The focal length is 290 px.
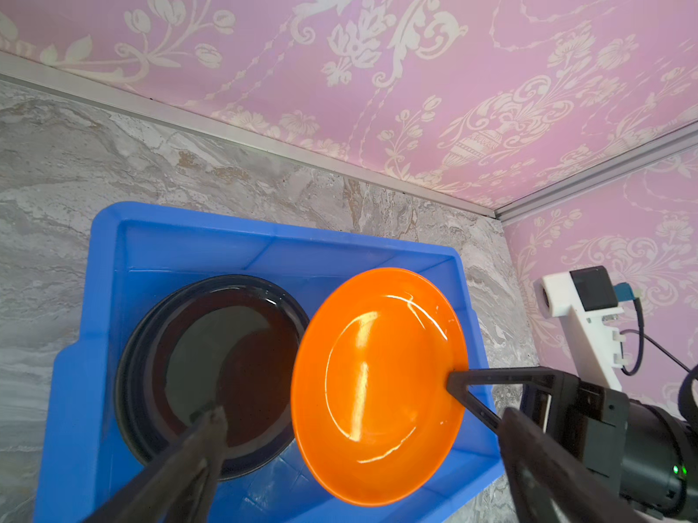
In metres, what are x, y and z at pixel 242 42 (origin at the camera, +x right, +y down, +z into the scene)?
(-0.099, -0.193, 0.279)

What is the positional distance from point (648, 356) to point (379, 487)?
649 millimetres

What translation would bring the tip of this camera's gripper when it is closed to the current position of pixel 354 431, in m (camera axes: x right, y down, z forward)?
(0.001, 0.064, 0.118)

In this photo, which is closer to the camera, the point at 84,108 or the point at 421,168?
the point at 84,108

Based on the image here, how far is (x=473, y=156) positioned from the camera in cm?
50.2

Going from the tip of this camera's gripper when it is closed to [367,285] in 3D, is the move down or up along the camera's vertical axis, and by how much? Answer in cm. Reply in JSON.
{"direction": "up", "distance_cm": 3.3}

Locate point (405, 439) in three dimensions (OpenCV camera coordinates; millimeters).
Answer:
(45, 130, 230)

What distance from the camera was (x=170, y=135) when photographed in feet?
1.014

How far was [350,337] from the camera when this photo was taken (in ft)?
0.718

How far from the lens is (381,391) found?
228 mm

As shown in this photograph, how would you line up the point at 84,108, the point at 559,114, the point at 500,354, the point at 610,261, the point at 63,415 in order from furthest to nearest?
the point at 610,261 → the point at 500,354 → the point at 559,114 → the point at 84,108 → the point at 63,415

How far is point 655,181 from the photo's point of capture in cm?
53.7

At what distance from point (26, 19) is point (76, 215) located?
0.499 ft

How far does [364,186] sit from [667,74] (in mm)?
438

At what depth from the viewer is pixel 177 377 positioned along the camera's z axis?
0.229 m

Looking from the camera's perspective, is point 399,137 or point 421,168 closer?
point 399,137

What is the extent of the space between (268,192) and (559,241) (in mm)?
667

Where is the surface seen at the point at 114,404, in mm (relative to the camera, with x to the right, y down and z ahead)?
(-156, 90, 206)

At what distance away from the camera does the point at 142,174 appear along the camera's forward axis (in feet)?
0.933

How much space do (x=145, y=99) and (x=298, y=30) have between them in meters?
0.171

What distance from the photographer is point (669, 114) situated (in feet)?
1.503

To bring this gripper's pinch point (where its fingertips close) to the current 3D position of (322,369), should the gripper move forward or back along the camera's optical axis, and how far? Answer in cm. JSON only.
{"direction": "forward", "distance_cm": 10.8}

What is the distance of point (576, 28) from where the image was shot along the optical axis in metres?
0.300

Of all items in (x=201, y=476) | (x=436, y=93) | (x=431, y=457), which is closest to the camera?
(x=201, y=476)

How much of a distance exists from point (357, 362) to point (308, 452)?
0.204 ft

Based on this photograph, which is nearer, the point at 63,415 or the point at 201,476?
the point at 201,476

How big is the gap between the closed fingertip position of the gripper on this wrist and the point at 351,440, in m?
0.134
